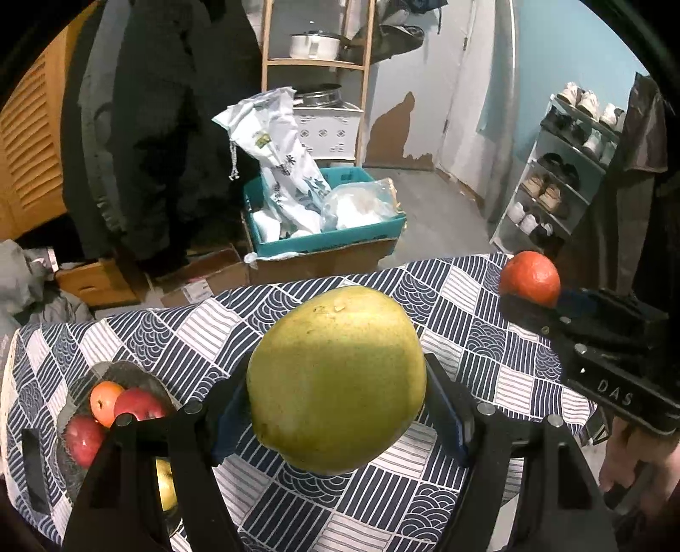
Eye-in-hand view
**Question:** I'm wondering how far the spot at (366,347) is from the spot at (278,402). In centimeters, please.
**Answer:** 3.5 centimeters

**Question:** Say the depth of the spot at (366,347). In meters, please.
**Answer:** 0.083 meters

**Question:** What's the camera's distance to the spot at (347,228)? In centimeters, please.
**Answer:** 53.8 centimeters

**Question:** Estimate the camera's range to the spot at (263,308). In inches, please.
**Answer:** 13.8 inches

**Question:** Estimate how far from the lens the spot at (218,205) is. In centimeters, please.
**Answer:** 55.5 centimeters

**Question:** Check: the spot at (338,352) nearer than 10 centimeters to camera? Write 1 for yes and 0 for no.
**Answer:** 1

